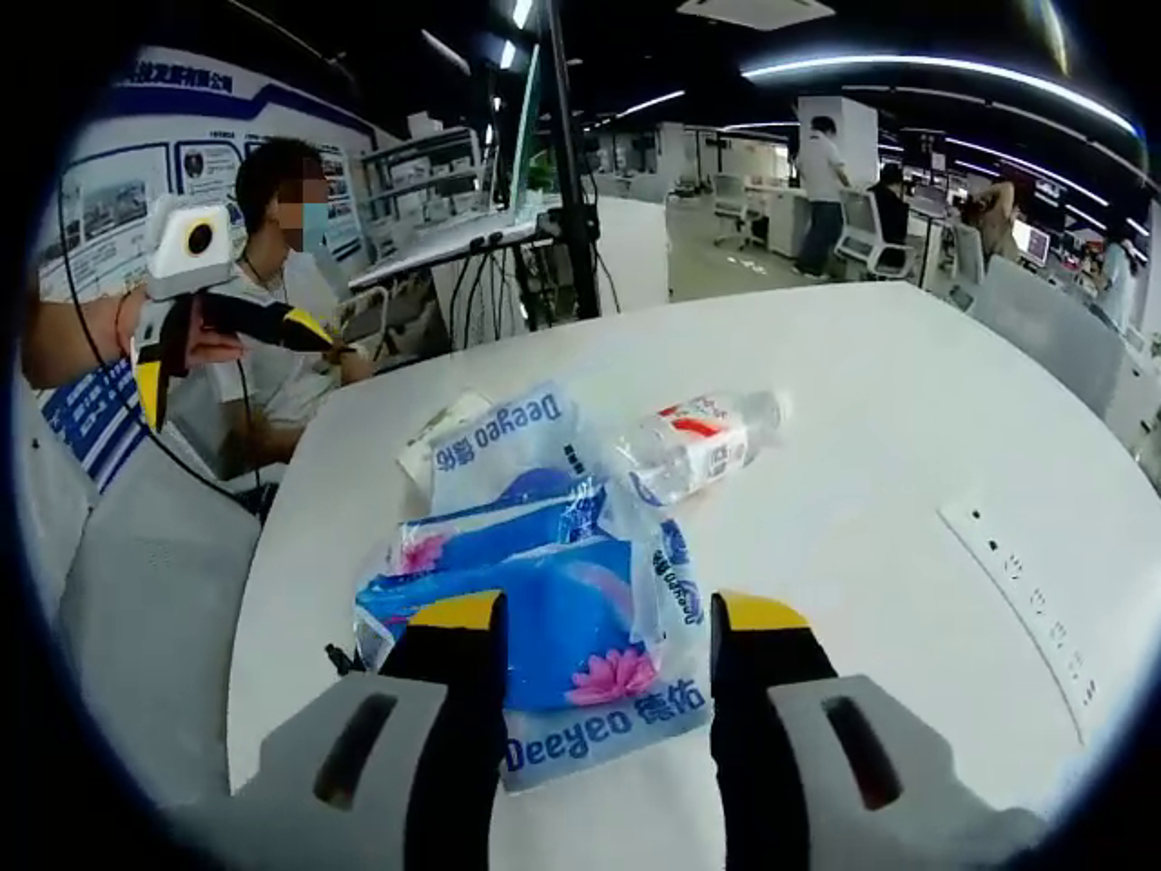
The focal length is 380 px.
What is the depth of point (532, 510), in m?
0.19
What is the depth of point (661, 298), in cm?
202.3
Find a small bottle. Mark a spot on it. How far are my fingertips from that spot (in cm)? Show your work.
Where the fingertips would meet: pixel (631, 580), depth ≈ 12.8 cm
Small bottle: pixel (686, 445), depth ≈ 23.1 cm
Forward = object depth - fingertip depth = 23.1 - 12.8 = 10.3 cm
Right of the fingertips ≈ 4.2 cm
Down from the fingertips ≈ -4.2 cm
Total distance = √(forward² + right² + down²) = √(10.3² + 4.2² + (-4.2)²) = 11.9 cm
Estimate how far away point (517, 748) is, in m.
0.12
